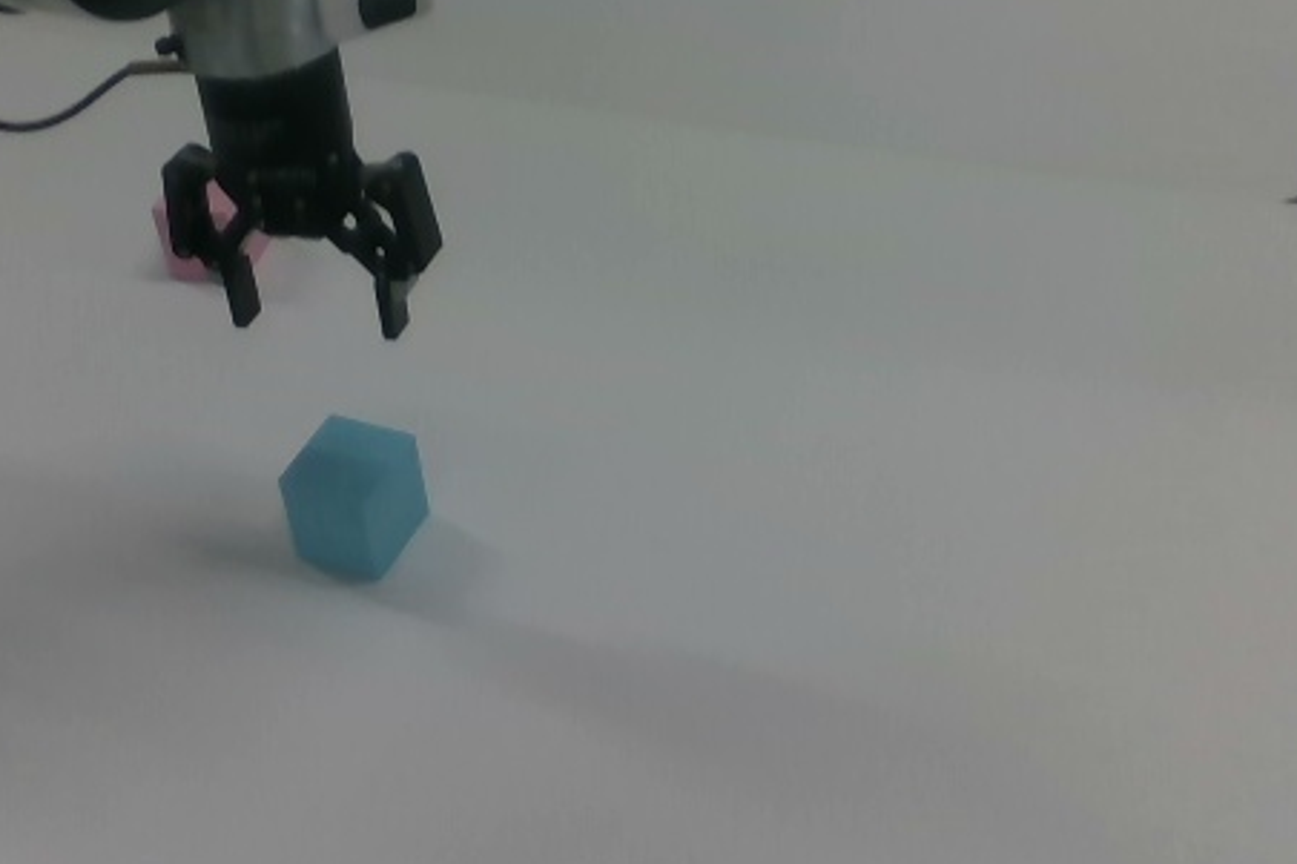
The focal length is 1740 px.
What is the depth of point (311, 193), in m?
0.905
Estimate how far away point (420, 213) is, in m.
0.907
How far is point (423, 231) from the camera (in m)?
0.918
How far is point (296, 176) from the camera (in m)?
0.906
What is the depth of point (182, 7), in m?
0.841
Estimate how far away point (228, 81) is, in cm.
87.5
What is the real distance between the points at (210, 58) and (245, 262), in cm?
15.9
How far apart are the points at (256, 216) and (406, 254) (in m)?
0.082
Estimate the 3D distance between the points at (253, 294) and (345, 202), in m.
0.107
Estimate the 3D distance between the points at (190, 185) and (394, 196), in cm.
12.3
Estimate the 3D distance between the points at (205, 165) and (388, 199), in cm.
11.0
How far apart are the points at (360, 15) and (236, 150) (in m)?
0.093
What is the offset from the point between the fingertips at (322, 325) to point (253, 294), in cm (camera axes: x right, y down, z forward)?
-4.0, -1.7, 1.5
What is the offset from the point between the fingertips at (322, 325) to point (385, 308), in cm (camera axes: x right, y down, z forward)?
3.7, -1.2, -3.5
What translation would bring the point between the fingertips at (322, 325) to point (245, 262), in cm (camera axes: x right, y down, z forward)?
-4.3, -3.5, 0.4
